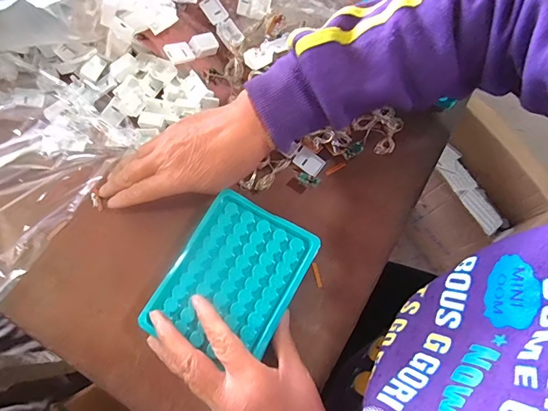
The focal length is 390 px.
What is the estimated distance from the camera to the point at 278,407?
0.265 meters

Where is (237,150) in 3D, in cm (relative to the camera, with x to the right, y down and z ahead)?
(-2.9, -4.4, 31.3)

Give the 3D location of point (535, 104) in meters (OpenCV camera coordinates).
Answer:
(0.191, -0.074, 0.295)

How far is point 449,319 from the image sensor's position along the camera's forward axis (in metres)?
0.297

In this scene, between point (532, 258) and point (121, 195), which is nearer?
point (532, 258)

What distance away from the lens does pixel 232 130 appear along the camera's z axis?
308 millimetres

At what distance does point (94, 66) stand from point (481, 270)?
400mm

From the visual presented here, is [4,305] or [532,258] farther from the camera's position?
[4,305]

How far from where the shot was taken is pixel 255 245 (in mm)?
329

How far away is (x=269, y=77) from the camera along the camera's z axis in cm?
30.6

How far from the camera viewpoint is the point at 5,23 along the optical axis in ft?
1.118

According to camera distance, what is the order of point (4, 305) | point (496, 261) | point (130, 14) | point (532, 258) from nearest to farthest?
1. point (532, 258)
2. point (496, 261)
3. point (4, 305)
4. point (130, 14)

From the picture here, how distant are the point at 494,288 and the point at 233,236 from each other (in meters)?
0.193

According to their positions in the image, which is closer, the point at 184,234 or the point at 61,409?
the point at 184,234

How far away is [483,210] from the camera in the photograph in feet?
3.682

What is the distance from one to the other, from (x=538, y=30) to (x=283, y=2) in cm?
26.2

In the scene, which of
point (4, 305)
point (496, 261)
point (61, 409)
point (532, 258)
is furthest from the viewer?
point (61, 409)

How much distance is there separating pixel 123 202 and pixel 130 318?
0.102 m

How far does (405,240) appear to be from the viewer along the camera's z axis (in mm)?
1144

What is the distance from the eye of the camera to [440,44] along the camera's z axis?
0.275m

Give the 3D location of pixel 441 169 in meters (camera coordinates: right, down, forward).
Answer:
(0.490, -0.107, 1.172)

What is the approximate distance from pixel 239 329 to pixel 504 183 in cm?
106.6

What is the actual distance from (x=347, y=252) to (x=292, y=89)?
0.501 ft
